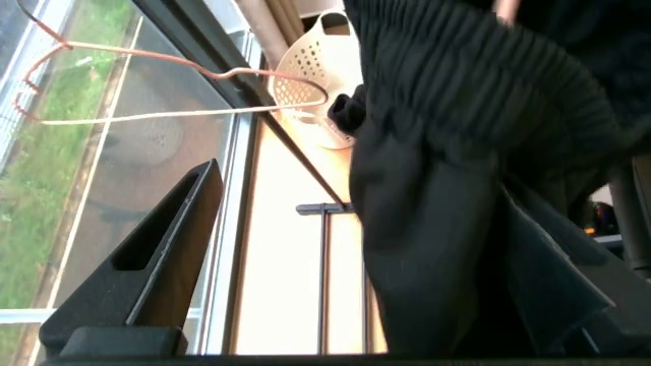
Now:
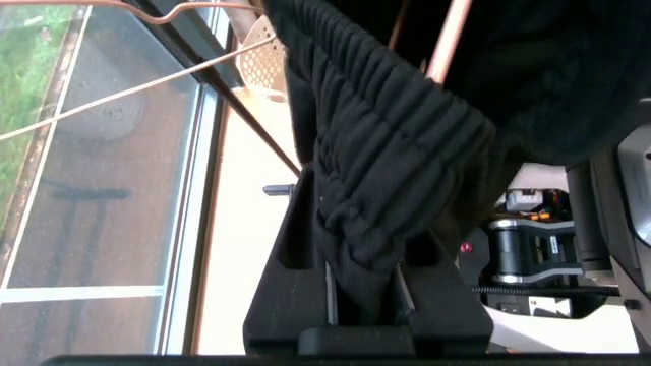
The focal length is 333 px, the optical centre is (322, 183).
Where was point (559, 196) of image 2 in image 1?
[604, 210]
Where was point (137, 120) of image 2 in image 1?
[178, 145]
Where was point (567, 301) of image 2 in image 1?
hidden
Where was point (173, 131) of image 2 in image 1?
[210, 155]
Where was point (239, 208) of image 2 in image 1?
[273, 228]
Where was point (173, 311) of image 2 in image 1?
[210, 334]
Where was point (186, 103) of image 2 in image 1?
[222, 128]
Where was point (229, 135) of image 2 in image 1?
[262, 157]
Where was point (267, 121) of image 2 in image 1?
[298, 142]
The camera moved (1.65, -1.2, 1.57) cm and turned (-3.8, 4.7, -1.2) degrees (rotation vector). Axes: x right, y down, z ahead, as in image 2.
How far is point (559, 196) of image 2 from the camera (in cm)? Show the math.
Same point in image 1: (604, 210)
Lens distortion: small
Without the rotation = (604, 210) rotated by (3.8, -4.7, 1.2) degrees = (559, 192)
Shift in y = 192 - 196 = -4 px, too small to triangulate
Depth ≈ 84.8 cm
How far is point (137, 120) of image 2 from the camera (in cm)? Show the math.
Same point in image 1: (178, 145)
Lens distortion: small
Without the rotation = (178, 145) rotated by (3.8, -4.7, 1.2) degrees = (144, 117)
Shift in x = 144 - 137 = 7 px, too small to triangulate
Depth ≈ 114.9 cm
